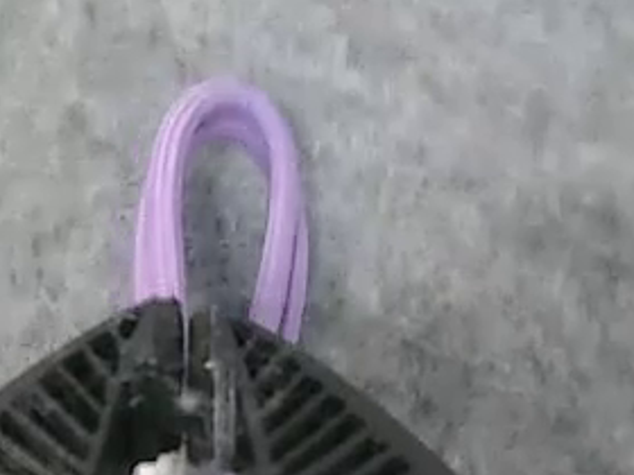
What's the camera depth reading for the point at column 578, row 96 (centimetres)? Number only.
19.2

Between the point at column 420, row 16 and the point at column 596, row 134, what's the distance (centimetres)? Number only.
3.9

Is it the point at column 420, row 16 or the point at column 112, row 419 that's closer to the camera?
point at column 112, row 419

